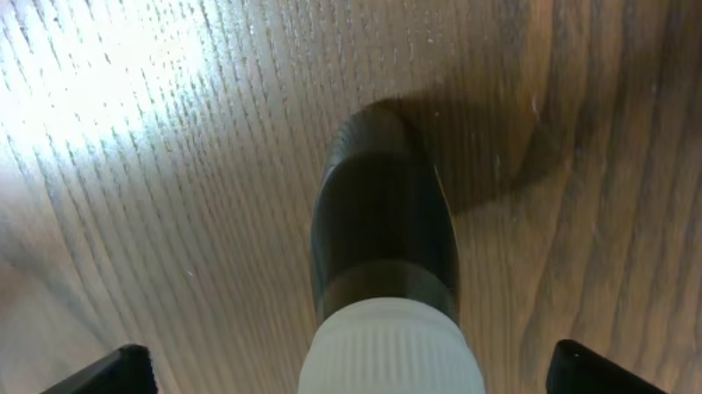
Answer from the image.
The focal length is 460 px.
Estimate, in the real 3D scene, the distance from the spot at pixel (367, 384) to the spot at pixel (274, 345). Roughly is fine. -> 15 centimetres
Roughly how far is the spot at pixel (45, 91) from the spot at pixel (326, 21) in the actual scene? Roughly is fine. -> 10 centimetres
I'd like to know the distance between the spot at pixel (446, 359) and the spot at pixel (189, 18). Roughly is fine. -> 13 centimetres
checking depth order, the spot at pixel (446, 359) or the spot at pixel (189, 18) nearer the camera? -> the spot at pixel (446, 359)
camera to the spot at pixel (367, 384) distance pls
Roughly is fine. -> 6 centimetres
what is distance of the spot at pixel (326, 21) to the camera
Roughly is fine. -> 14 centimetres
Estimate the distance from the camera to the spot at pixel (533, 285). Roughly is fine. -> 18 centimetres
